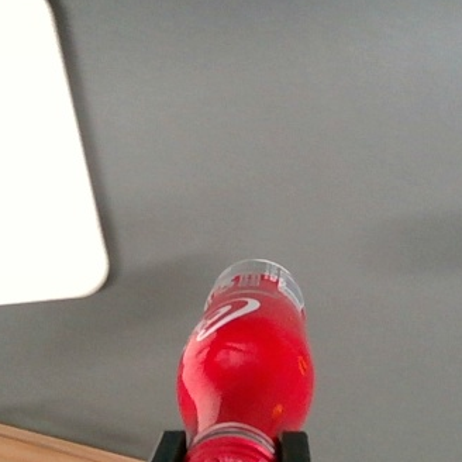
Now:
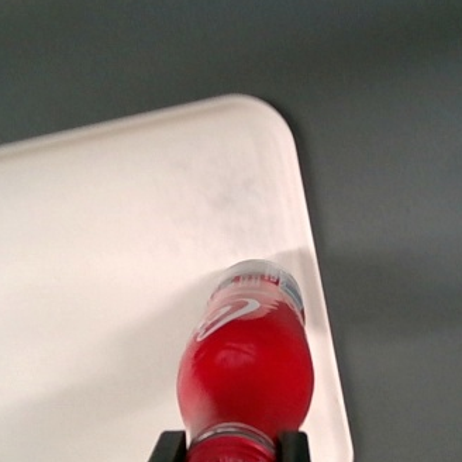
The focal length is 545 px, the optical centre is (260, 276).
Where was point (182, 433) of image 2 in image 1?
on the gripper
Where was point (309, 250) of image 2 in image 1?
[69, 103]
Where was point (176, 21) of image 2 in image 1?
out of view
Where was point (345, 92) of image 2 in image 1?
out of view
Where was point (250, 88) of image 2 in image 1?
out of view
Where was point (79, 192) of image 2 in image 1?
out of view
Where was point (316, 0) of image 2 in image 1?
out of view
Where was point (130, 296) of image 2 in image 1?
out of view
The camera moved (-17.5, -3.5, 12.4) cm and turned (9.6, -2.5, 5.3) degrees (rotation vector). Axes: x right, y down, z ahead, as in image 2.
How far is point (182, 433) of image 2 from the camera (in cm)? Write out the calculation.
Same point in image 1: it moves with the camera, so can't triangulate
Depth by eye ≈ 15.2 cm
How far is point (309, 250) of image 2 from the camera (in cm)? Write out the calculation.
Same point in image 1: (69, 103)
Lens distortion: small
Corrected for the turn = (69, 103) rotated by (-9.6, 2.5, -5.3) degrees = (91, 217)
Disparity in x = 91 − 309 = -218 px
Pixels from centre = 91 − 260 = -169 px
Depth = (focal length × move right − pixels from centre × move ahead) ÷ disparity = (545 × (-17.5) − (-169) × 12.4) ÷ (-218) = (-9537.5 − (-2095.6)) ÷ (-218) = -7441.9 ÷ (-218) = 34.1 cm
